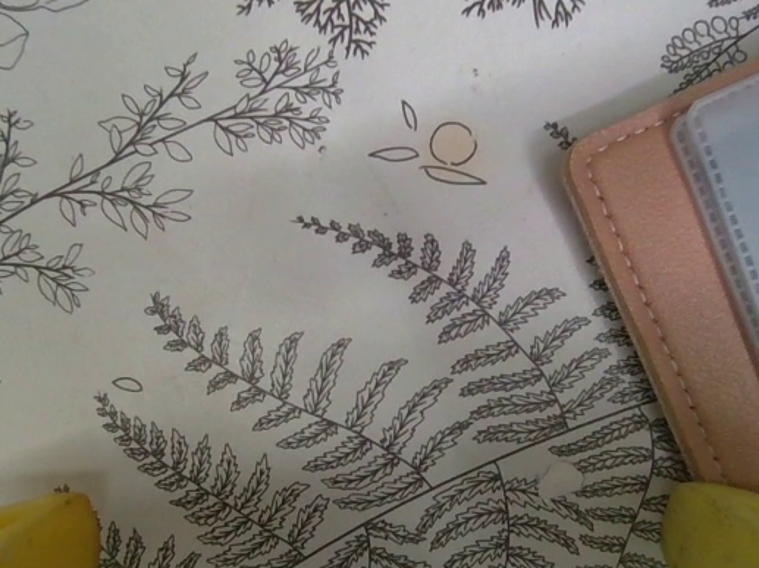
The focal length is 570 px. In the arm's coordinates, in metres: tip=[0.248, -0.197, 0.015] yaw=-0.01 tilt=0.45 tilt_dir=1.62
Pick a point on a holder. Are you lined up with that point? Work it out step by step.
Holder: pixel (687, 291)
Going straight down, the gripper lands at: (380, 511)
Gap right in the image ≈ 0.049 m
Gap up in the image ≈ 0.035 m
Image right, in the arm's axes = (cos(yaw), sin(yaw)) = (cos(-0.01), sin(-0.01)) = (1.000, -0.010)
Image up, in the arm's axes = (-sin(yaw), cos(yaw)) = (0.010, 1.000)
Move = gap right × image right + gap up × image up = 0.049 × (1.000, -0.010) + 0.035 × (0.010, 1.000) = (0.049, 0.035) m
Goal = tip + move = (0.248, -0.197) + (0.049, 0.035) = (0.297, -0.162) m
Distance to move = √(0.049² + 0.035²) = 0.060 m
Lined up (within 0.02 m)? 0.060 ≥ 0.02, so no
